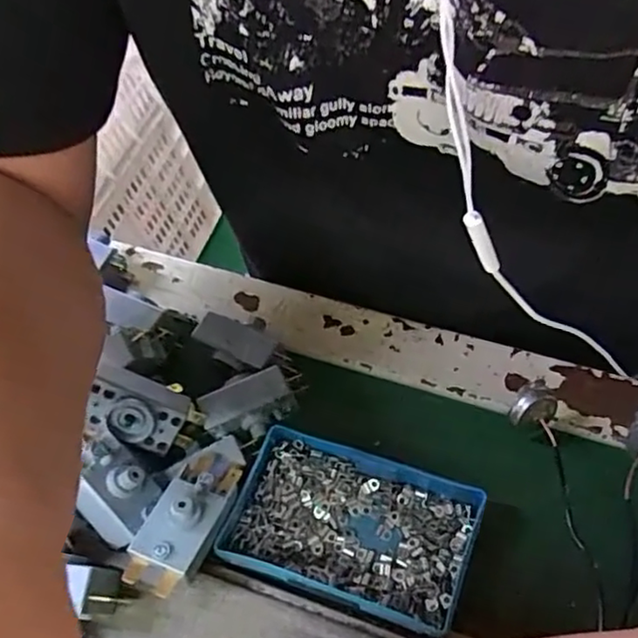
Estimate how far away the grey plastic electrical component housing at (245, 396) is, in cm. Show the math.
Edges: (202, 423), (293, 391)
Real span ≈ 5.1 cm
Span in the image = √((293 - 202)² + (423 - 391)²) = 96 px
Focal length ≈ 620 px
Depth = focal length · real span / span in the image = 620 · 5.1 / 96 = 32.9 cm
